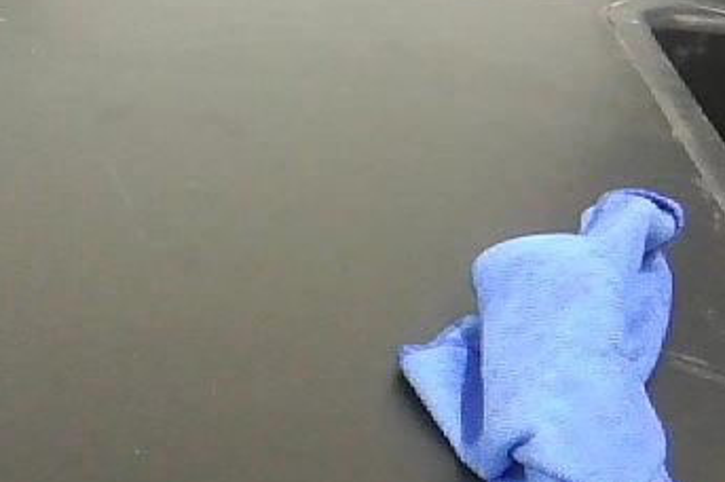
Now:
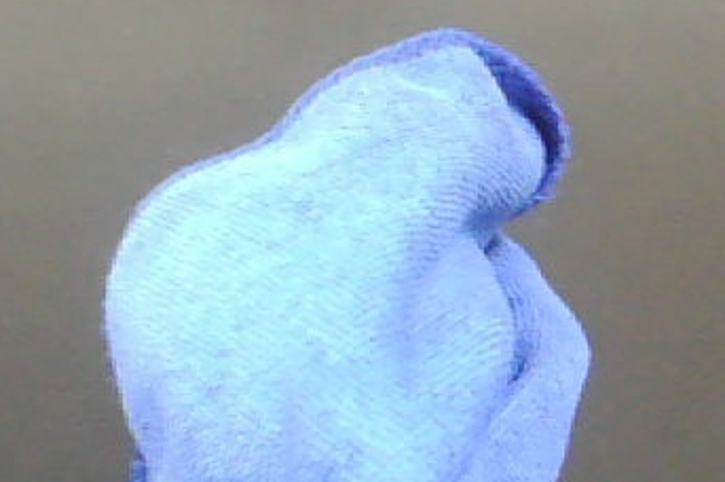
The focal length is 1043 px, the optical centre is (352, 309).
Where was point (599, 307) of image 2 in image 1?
[257, 237]
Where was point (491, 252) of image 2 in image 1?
moved
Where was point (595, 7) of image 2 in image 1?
[245, 32]
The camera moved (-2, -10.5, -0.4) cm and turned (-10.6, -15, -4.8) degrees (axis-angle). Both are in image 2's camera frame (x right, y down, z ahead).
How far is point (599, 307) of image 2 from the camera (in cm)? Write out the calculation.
In image 1: (257, 237)
Lens distortion: small
Without the rotation = (257, 237) rotated by (10.6, 15, 4.8) degrees = (549, 39)
Shift in y = 39 − 307 = -268 px
Pixels from centre = 39 − 309 = -270 px
Depth = (focal length × move down − pixels from centre × move ahead) / shift = (1043 × (-10.5) − (-270) × (-0.4)) / (-268) = (-10951.5 − 108) / (-268) = -11059.5 / (-268) = 41.3 cm
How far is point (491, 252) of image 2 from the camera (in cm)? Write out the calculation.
In image 1: it moved, so can't triangulate
Depth by eye ≈ 15.6 cm
